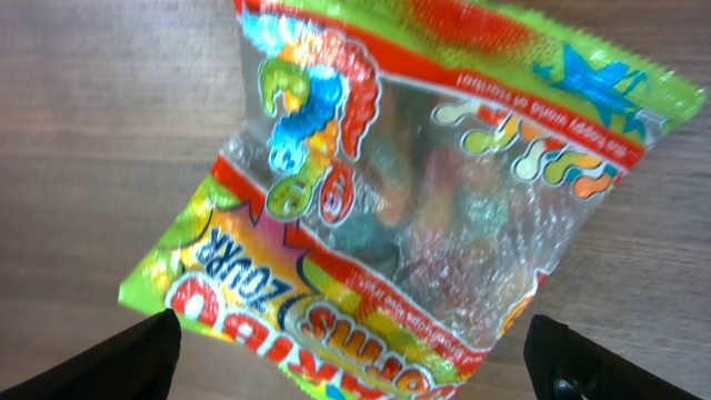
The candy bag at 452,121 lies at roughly 0.115 m from the camera.
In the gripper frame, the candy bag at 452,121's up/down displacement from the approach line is 0.046 m up.
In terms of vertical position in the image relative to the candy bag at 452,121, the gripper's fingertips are further down.
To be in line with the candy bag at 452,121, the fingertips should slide 0.032 m right.
